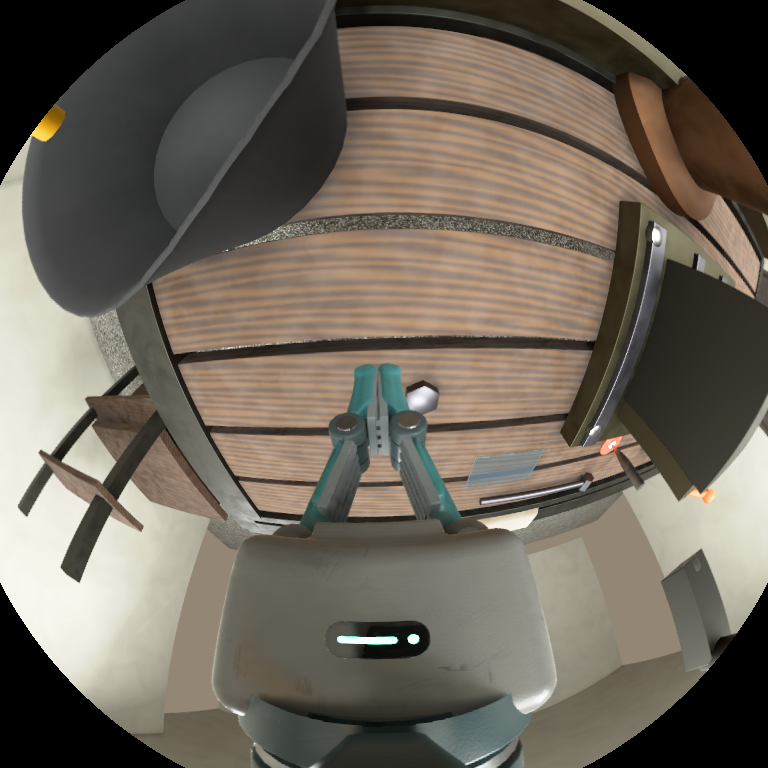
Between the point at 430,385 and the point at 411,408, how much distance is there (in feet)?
0.14

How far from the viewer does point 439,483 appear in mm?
77

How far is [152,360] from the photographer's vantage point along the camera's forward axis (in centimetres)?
31.1

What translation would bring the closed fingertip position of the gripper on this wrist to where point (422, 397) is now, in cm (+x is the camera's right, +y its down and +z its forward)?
(5.4, 1.1, 21.0)

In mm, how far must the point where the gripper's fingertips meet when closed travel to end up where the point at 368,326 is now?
193

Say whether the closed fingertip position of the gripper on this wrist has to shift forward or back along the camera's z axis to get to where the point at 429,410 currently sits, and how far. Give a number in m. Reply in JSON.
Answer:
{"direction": "forward", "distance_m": 0.223}

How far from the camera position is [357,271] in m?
0.28

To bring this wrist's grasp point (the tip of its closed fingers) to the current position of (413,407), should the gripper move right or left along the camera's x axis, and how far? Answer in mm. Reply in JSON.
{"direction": "right", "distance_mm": 43}

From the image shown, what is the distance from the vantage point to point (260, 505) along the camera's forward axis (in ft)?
1.81

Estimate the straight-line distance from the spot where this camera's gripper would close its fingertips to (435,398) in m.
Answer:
0.23

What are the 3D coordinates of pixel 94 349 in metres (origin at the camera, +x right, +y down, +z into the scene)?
(-2.216, -0.264, 1.085)

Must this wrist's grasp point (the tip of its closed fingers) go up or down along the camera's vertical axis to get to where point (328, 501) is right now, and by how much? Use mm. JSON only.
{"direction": "down", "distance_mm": 29}

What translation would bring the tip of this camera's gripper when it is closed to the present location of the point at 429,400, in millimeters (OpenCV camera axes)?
(65, 16, 213)

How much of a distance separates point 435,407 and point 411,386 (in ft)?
0.15

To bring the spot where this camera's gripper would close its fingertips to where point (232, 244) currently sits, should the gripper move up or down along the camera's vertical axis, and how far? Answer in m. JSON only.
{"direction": "up", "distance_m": 0.126}

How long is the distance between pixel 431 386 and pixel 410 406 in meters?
0.04

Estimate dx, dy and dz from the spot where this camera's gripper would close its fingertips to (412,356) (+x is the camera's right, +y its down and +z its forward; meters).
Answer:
(0.040, -0.042, 0.200)

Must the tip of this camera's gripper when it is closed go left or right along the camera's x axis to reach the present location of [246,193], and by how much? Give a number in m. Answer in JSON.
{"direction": "left", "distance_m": 0.071}

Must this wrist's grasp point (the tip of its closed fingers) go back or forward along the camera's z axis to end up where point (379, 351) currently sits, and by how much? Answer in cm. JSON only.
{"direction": "forward", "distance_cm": 19.6}

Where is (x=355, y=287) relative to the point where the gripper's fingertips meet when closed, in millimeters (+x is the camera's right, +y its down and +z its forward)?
(-30, -118, 149)
